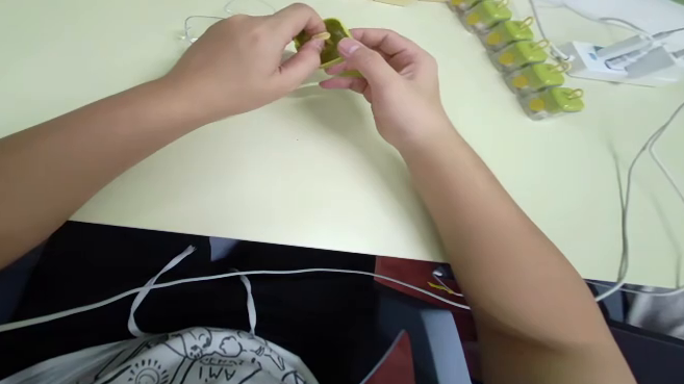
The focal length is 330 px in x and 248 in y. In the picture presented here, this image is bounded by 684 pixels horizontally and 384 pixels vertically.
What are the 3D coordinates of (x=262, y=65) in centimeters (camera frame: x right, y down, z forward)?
(-5.3, -11.3, 19.8)

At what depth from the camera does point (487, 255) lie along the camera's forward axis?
30.4cm

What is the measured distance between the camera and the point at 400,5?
1.355 feet

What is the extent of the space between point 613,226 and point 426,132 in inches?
13.52

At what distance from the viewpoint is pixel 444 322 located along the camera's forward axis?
488 millimetres

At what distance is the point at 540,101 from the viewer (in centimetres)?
43.7

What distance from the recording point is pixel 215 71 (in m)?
0.192

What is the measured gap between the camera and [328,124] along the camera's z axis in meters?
0.329

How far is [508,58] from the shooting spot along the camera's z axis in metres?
0.438

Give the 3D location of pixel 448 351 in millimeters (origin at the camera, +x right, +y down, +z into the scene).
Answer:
(110, 223, 461)

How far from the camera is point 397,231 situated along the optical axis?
340mm

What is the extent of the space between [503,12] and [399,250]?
0.436 meters

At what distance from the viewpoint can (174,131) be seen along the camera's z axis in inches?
8.23

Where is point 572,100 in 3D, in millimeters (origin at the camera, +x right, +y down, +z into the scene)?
(274, -153, 428)
